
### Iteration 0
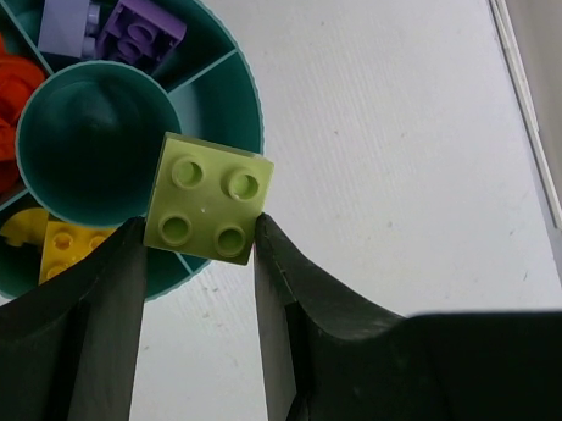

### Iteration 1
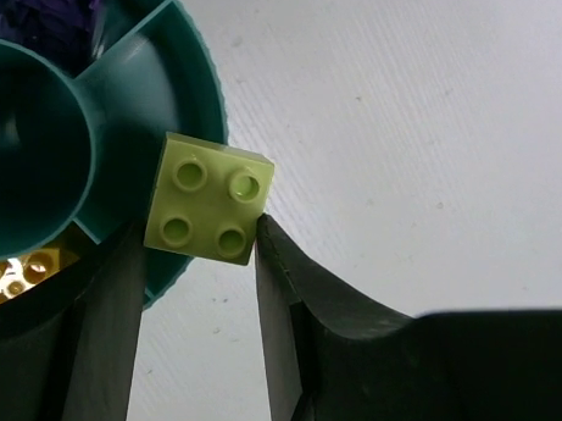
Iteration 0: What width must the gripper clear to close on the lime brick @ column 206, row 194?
3.2 cm.
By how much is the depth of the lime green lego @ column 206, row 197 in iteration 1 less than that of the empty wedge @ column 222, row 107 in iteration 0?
11.5 cm.
